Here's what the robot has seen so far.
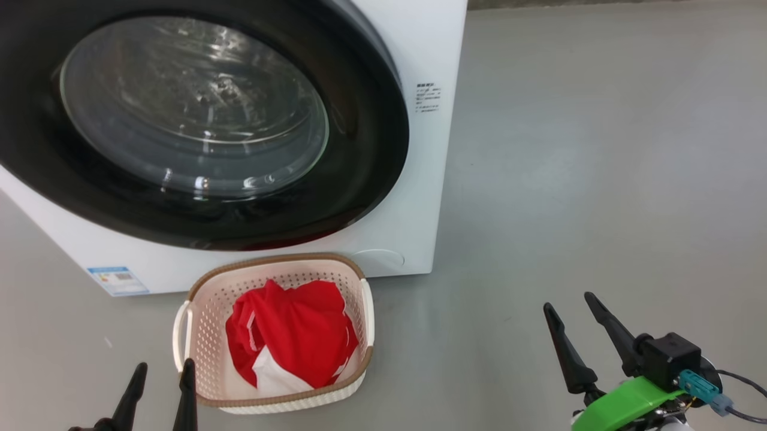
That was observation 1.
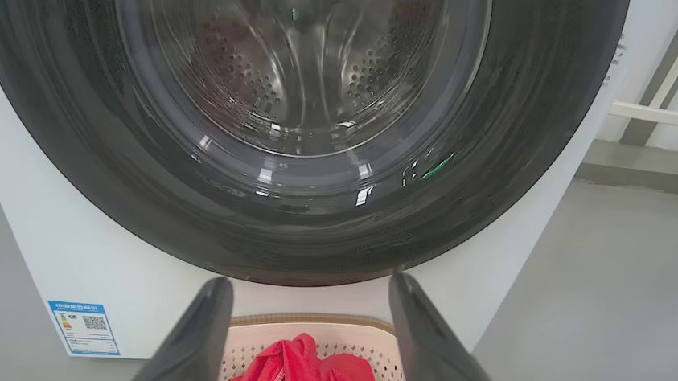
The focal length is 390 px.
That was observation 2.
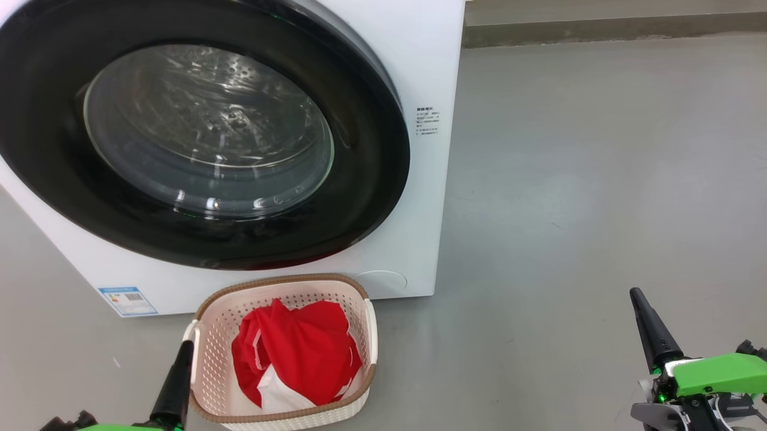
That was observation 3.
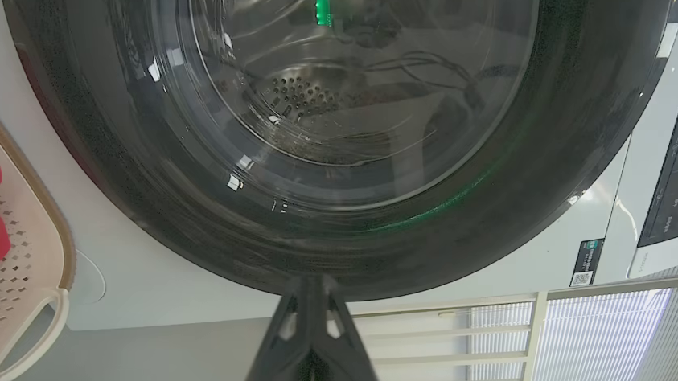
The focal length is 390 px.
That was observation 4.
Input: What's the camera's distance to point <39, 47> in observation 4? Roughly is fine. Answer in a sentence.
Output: It's 31 centimeters away.
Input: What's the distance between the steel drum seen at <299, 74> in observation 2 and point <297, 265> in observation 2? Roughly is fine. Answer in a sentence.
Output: That's roughly 20 centimeters.
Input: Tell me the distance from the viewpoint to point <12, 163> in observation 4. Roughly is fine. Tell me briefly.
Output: Approximately 39 centimeters.
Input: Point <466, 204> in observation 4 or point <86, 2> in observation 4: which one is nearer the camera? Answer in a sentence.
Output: Point <86, 2> in observation 4 is nearer the lens.
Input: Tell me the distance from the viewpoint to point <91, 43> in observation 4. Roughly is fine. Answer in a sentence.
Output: It's roughly 31 centimeters from the lens.
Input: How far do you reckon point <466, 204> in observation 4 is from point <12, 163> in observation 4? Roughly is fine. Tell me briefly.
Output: Estimated: 46 centimeters.
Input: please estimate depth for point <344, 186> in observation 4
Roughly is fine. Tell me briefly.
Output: Roughly 43 centimeters from the viewpoint.
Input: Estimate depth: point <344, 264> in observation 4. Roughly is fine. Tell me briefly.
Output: Somewhere near 41 centimeters.
